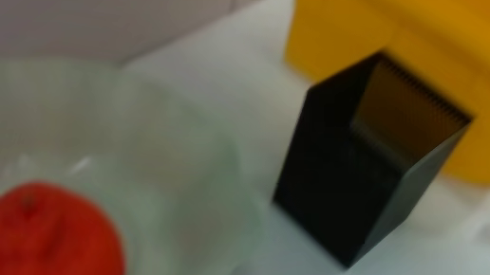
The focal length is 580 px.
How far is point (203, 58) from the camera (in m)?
0.473
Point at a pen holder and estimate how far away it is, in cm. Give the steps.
Position in the image: (376, 134)
Endpoints: (304, 227), (413, 76)
Apparent size = √((413 - 304)² + (227 - 76)²) = 186 px
Real size ≈ 11.9 cm
Depth = focal length × real size / apparent size = 580 × 11.9 / 186 = 37.1 cm
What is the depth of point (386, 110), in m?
0.373
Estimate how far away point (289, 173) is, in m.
0.360
